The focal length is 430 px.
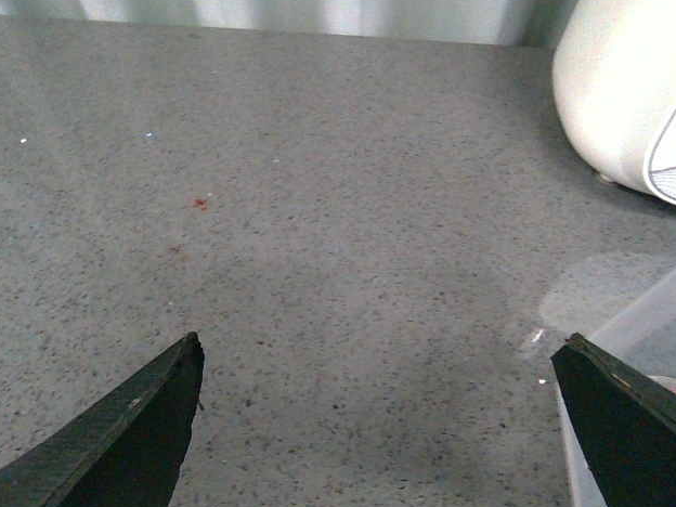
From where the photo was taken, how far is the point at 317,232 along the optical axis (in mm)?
291

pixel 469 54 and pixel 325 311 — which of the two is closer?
pixel 325 311

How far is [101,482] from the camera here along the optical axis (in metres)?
0.063

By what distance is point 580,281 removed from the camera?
26.3cm

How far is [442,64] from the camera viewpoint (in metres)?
0.451

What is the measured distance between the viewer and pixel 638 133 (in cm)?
26.0

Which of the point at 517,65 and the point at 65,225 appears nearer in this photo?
the point at 65,225

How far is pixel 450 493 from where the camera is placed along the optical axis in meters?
0.187

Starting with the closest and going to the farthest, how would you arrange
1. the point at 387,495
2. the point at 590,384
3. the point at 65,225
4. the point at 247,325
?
the point at 590,384 → the point at 387,495 → the point at 247,325 → the point at 65,225

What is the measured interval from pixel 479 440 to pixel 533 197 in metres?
0.186

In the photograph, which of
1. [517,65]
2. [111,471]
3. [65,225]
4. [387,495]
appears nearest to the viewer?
[111,471]

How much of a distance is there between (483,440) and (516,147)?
0.800ft

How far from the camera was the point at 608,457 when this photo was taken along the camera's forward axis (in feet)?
0.274

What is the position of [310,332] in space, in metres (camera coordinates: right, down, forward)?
(-0.015, 0.044, 0.240)

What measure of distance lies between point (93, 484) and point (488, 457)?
7.11 inches

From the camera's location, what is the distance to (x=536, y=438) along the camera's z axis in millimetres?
202

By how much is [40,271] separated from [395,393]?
0.751 ft

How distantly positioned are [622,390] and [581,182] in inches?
11.36

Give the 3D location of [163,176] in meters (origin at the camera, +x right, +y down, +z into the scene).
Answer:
(-0.133, -0.059, 0.329)

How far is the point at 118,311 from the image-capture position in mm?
248

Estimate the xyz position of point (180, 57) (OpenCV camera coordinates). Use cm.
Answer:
(-16.7, -20.7, 45.9)

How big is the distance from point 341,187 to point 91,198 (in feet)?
0.596

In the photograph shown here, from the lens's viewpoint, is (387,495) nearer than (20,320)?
Yes
